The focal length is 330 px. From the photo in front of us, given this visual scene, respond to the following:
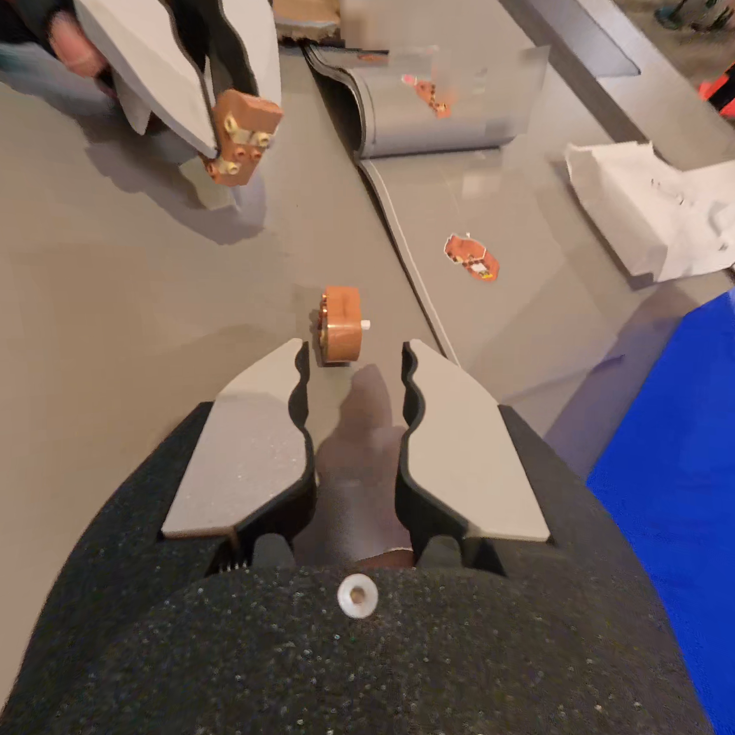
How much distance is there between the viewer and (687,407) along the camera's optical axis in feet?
0.539

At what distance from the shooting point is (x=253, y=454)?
7.6cm

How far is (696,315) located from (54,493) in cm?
38.1

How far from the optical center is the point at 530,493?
0.233ft

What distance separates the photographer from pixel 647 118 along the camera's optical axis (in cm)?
35.1

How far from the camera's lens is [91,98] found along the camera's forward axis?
20.5cm

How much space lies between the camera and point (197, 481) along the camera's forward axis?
6.9cm

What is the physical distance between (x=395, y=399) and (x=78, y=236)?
19.1 centimetres

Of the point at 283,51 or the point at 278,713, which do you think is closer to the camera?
the point at 278,713

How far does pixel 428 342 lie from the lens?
0.198 meters

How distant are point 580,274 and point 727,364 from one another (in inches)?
4.16

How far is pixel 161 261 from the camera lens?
17.8cm

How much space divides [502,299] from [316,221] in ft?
0.428

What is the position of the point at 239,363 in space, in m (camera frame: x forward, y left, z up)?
(0.168, 0.066, 0.002)

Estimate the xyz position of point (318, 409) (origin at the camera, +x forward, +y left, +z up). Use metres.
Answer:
(0.169, 0.026, -0.022)

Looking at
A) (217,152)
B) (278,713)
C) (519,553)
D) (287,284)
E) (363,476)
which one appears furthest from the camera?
(287,284)

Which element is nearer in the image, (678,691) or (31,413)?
(678,691)

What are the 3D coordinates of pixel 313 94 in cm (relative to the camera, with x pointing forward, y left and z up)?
(25.3, 4.2, 20.9)

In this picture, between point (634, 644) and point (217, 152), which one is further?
point (217, 152)

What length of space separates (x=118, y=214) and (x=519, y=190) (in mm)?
273

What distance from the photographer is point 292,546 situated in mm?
145

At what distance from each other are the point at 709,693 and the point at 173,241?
0.258 m

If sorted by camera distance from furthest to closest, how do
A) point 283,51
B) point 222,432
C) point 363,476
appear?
point 283,51 > point 363,476 > point 222,432
